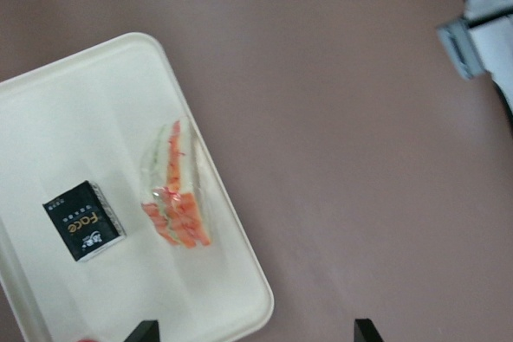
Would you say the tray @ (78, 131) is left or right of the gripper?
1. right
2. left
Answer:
2
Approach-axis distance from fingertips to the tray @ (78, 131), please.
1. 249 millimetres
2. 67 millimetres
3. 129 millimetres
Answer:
1
